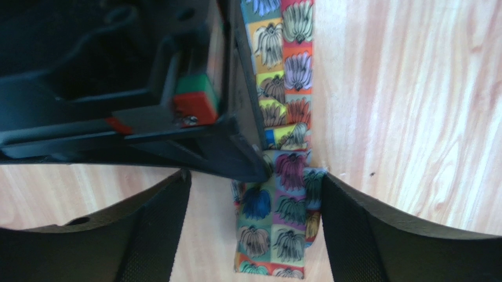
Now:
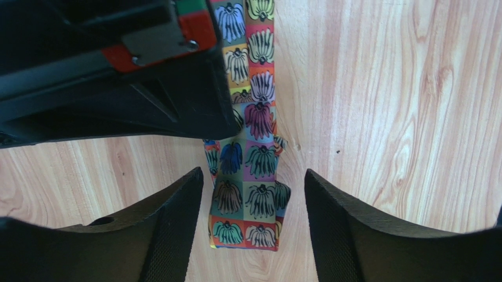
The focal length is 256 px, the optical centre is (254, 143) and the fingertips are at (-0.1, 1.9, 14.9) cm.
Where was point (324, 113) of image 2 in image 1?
[359, 133]
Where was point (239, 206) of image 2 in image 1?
[267, 248]
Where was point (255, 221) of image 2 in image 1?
[282, 264]
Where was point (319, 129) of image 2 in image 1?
[352, 150]
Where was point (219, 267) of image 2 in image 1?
out of view
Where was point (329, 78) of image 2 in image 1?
[367, 94]
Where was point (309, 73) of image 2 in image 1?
[345, 88]
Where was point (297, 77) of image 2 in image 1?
[331, 92]
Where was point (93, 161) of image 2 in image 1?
[99, 184]
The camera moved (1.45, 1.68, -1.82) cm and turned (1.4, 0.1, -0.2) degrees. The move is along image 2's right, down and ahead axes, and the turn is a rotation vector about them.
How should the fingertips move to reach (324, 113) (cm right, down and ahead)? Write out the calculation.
Same point in image 1: (359, 133)
Lens distortion: small
With the camera's turn undone = (359, 133) rotated by (-1.4, -0.1, 0.2) degrees = (358, 140)
Shift in x = 358 - 324 = 34 px
Pixels from centre = 358 - 254 = 104 px
Depth = (focal length * move right - pixels from centre * move ahead) / shift = (256 * 1.45 - 104 * (-1.82)) / 34 = (371.2 - (-189.28)) / 34 = 560.48 / 34 = 16.5 cm
Right of the camera = (x - centre x) * depth / focal length = (324 - 254) * 16.5 / 256 = 4.5 cm
Down from the camera = (y - centre y) * depth / focal length = (113 - 143) * 16.5 / 256 = -1.9 cm
Offset = (right, down, depth) - fingertips = (4.5, -1.9, 16.5) - (-0.1, 1.9, 14.9) = (4.6, -3.8, 1.6) cm
Between the fingers? no
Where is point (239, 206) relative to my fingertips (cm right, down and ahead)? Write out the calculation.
Same point in image 1: (267, 248)
Lens distortion: small
With the camera's turn undone = (267, 248) rotated by (-1.4, -0.1, 0.2) degrees = (266, 255)
Shift in y = 255 - 206 = 49 px
Pixels from centre = 255 - 143 = 112 px
Depth = (focal length * move down - pixels from centre * move ahead) / shift = (256 * 1.68 - 112 * (-1.82)) / 49 = (430.08 - (-203.84)) / 49 = 633.92 / 49 = 12.9 cm
Right of the camera = (x - centre x) * depth / focal length = (239 - 254) * 12.9 / 256 = -0.8 cm
Down from the camera = (y - centre y) * depth / focal length = (206 - 143) * 12.9 / 256 = 3.2 cm
Offset = (right, down, depth) - fingertips = (-0.8, 3.2, 12.9) - (-0.1, 1.9, 14.9) = (-0.7, 1.3, -2.0) cm
Between the fingers? yes
